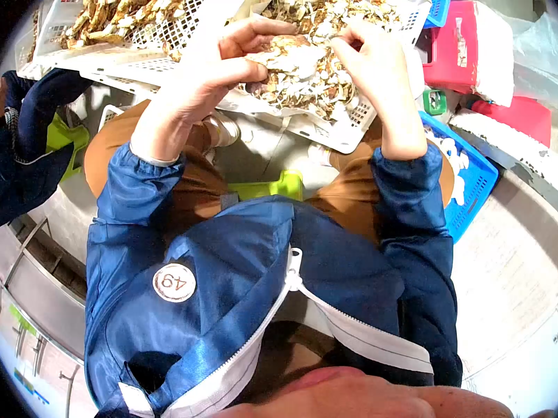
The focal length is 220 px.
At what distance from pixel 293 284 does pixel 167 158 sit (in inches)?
7.86

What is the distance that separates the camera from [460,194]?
0.637 meters

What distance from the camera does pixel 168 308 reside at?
117 millimetres

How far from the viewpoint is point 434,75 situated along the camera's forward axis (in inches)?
20.62

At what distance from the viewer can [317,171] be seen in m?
0.815

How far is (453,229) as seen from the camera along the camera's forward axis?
0.745 meters

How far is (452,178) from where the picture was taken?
29.7 centimetres

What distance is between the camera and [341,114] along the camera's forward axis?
46.2 cm

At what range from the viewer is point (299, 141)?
75.1 centimetres

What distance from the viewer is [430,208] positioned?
22.7 cm

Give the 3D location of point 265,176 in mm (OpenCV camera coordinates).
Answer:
(-54, -127, 831)

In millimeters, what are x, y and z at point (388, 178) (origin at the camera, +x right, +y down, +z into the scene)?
(133, -38, 236)

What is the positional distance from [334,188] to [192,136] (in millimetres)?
337

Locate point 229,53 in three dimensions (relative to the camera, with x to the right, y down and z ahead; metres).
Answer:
(-0.053, -0.154, 0.167)

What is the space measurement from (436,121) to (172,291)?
66.6 centimetres
